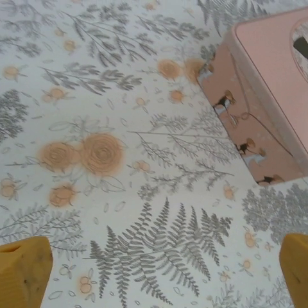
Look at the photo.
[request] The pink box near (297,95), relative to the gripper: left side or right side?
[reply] Right
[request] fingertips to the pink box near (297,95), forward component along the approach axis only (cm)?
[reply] 19.6 centimetres
